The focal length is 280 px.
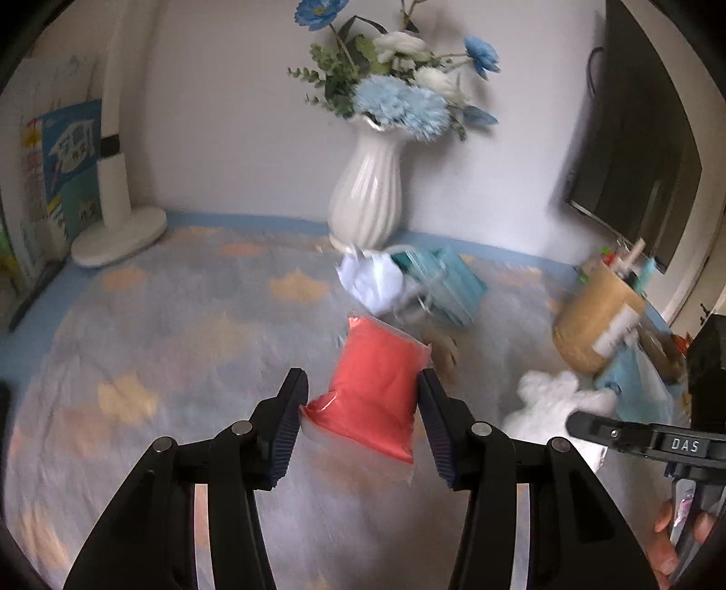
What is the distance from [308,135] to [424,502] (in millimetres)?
422

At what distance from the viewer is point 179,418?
5.45 inches

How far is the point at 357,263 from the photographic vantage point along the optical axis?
0.254 m

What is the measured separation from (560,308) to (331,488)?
430mm

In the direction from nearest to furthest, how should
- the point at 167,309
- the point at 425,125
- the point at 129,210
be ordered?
the point at 167,309
the point at 425,125
the point at 129,210

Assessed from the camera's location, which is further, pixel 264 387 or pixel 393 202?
pixel 393 202

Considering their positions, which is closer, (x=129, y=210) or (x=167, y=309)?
(x=167, y=309)

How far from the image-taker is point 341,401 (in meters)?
0.113

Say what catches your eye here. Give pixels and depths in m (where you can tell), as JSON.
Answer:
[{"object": "white ribbed vase", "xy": [369, 200], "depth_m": 0.299}, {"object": "dark screen", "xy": [635, 136]}, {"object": "teal cloth", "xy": [447, 279], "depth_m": 0.262}, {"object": "red pouch", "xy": [377, 390], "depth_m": 0.118}, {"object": "crumpled pale cloth", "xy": [370, 284], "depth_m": 0.258}, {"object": "brown paper holder", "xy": [595, 327], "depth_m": 0.234}]

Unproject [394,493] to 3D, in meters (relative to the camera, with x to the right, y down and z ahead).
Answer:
(0.020, 0.112, 0.137)

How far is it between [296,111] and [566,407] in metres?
0.433

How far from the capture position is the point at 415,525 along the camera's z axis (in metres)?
0.121

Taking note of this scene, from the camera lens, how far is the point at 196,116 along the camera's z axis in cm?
27.5

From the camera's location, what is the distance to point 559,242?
0.537m

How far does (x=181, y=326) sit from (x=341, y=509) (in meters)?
0.181

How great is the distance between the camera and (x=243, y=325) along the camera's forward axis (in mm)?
212

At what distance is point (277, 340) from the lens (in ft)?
0.686

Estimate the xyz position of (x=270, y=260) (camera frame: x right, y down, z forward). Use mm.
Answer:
(-98, -48, 292)
